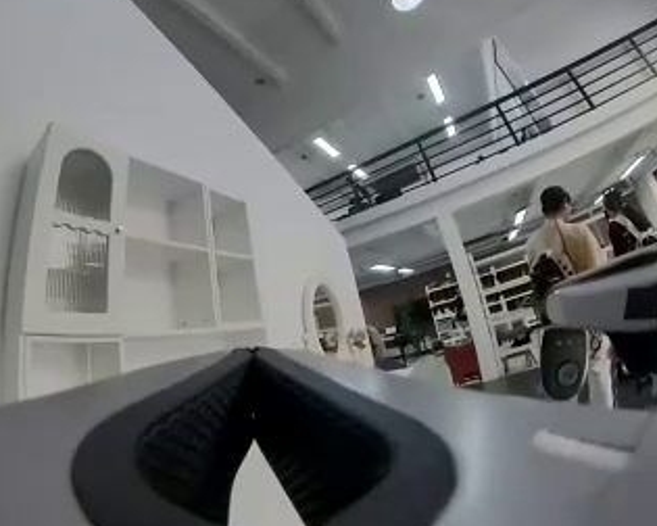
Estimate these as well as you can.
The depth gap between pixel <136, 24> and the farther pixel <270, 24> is 3.10 m.
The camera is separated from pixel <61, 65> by 0.89 m.
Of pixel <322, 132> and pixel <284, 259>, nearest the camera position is pixel <284, 259>.
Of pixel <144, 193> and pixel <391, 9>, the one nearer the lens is pixel <144, 193>.
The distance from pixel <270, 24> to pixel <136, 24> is 4.11 m.
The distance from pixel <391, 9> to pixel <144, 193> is 5.86 m.
